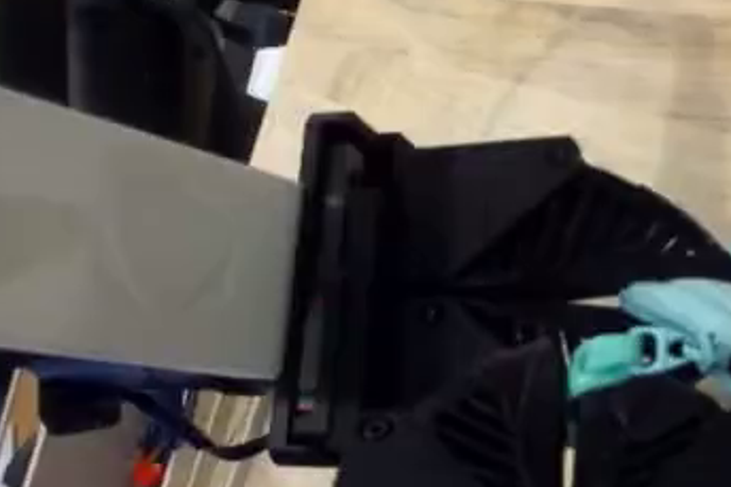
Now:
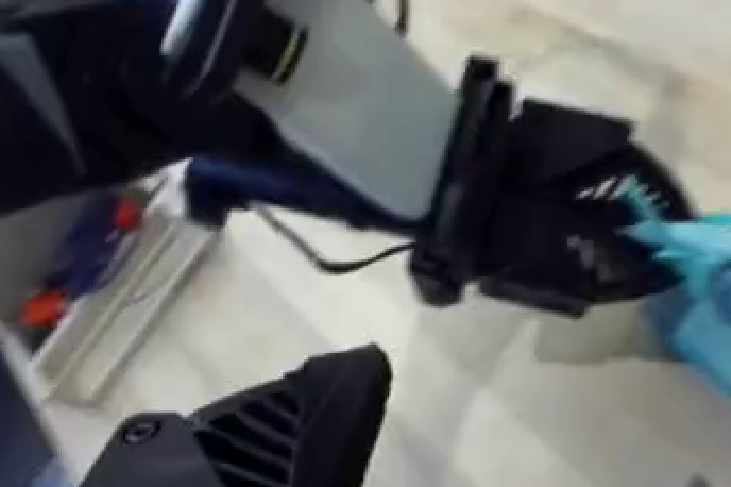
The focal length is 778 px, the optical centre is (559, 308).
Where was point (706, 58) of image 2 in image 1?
out of view
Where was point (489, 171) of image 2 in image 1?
[348, 280]
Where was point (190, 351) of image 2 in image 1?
out of view
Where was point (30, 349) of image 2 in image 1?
out of view
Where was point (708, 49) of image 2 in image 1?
out of view
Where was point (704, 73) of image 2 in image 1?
out of view
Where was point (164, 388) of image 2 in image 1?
out of view
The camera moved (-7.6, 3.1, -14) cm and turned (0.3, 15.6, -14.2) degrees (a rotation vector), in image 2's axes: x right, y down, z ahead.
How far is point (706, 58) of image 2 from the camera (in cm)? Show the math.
In image 1: out of view, so can't triangulate
Estimated depth ≈ 48.1 cm
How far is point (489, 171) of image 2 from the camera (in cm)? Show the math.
In image 1: (348, 280)
Lens distortion: small
Corrected for the turn = (348, 280) rotated by (-0.3, -15.6, 14.2) degrees = (114, 196)
Disparity in x = 114 - 489 = -375 px
Pixels from centre = 114 - 559 = -445 px
Depth = (focal length * move right - pixels from centre * move ahead) / disparity = (778 * (-7.6) - (-445) * (-14)) / (-375) = (-5912.8 - 6230) / (-375) = -12142.8 / (-375) = 32.4 cm
